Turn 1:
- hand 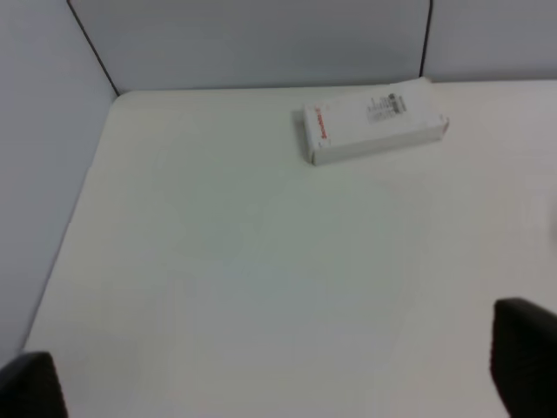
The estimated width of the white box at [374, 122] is 0.07 m.
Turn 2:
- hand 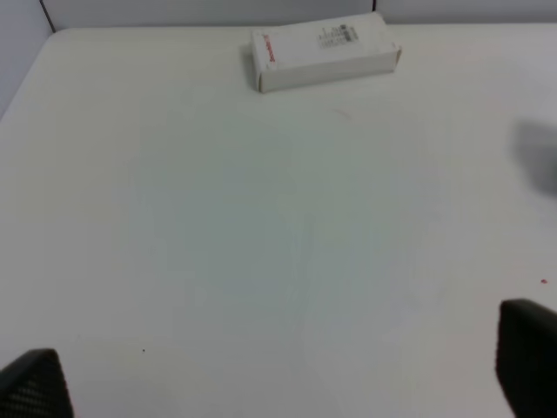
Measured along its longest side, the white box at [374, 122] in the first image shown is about 0.15 m.
